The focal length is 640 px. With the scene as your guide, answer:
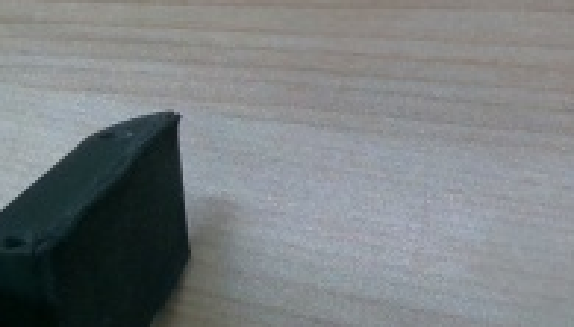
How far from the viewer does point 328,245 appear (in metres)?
0.103

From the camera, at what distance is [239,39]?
120 mm

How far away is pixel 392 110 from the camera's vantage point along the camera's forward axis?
11.0 cm

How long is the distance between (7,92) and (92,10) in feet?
0.070

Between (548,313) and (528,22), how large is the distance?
0.052 metres

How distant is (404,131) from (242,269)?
35mm

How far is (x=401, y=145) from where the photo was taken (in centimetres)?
10.7

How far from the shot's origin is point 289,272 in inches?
4.02

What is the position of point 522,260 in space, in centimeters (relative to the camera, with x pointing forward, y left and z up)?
(9.6, -3.7, -1.5)

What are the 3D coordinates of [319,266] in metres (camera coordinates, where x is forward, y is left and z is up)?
(0.102, -0.005, -0.016)

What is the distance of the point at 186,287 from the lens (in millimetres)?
104

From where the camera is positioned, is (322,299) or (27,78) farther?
(27,78)

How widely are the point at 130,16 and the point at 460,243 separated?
74mm

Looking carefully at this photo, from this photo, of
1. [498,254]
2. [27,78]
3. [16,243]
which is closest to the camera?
[16,243]

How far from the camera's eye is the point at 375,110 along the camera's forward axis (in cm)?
11.0

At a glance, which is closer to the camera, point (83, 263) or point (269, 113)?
point (83, 263)

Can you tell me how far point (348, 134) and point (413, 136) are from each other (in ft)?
0.036

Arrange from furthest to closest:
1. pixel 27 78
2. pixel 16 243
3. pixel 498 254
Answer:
pixel 27 78 > pixel 498 254 > pixel 16 243

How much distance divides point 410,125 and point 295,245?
0.028m

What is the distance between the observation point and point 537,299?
0.309 feet

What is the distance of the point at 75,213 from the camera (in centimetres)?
6.5

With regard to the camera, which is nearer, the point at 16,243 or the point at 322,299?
the point at 16,243

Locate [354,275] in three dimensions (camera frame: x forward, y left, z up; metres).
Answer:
(0.100, -0.011, -0.017)
